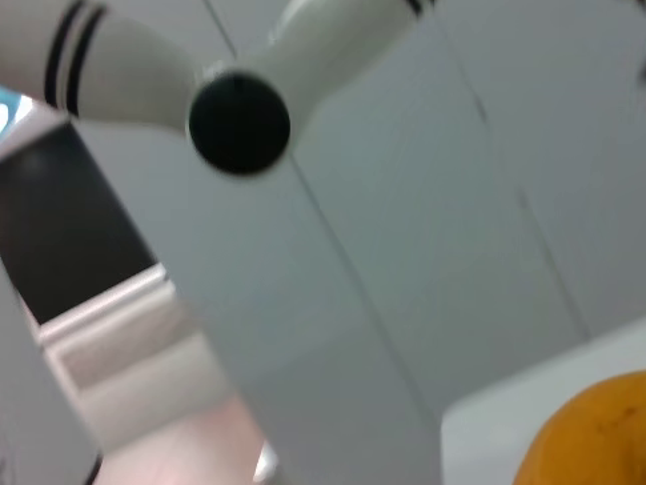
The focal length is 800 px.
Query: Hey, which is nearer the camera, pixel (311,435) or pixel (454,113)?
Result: pixel (454,113)
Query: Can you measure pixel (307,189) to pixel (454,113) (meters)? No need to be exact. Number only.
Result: 0.3
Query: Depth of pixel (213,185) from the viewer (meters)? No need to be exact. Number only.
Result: 1.6
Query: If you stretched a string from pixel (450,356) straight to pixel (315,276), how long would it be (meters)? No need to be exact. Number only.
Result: 0.3
